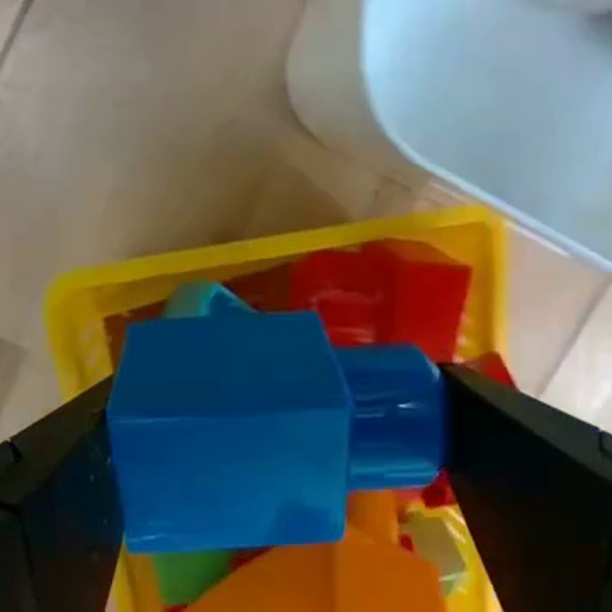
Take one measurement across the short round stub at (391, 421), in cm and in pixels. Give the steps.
True size ≈ 2.5 cm
Edge pixels: (388, 345), (395, 487)
Apparent size = √((395 - 388)² + (487 - 345)²) = 142 px
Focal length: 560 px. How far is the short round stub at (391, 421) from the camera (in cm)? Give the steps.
Depth = focal length × true size / apparent size = 560 × 2.5 / 142 = 9.9 cm
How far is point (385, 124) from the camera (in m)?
0.100
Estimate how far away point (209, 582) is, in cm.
13.6
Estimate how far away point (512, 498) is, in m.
0.079
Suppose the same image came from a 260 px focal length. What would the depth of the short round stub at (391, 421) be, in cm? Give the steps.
Depth = focal length × true size / apparent size = 260 × 2.5 / 142 = 4.6 cm
